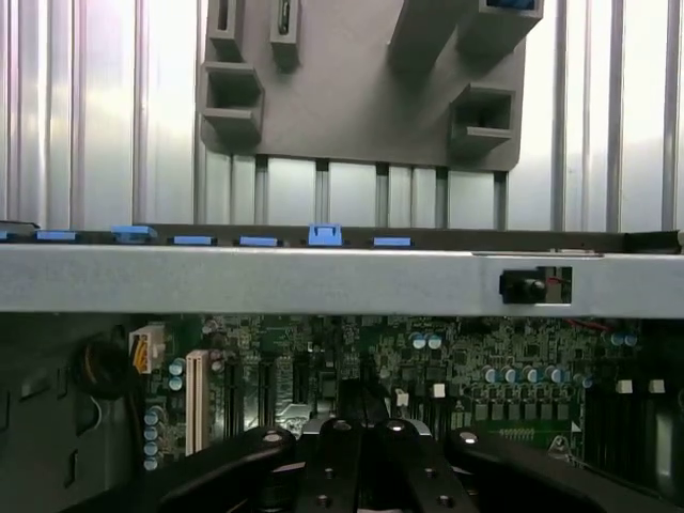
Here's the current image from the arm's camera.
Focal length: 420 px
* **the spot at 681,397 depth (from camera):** 250 millimeters.
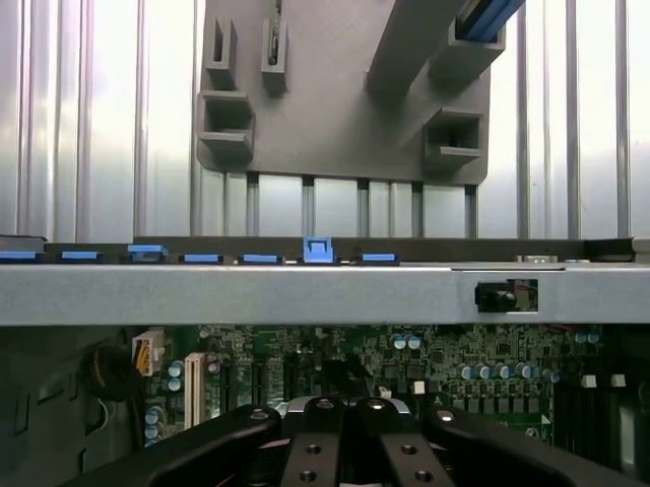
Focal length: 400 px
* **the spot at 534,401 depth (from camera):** 265 millimeters.
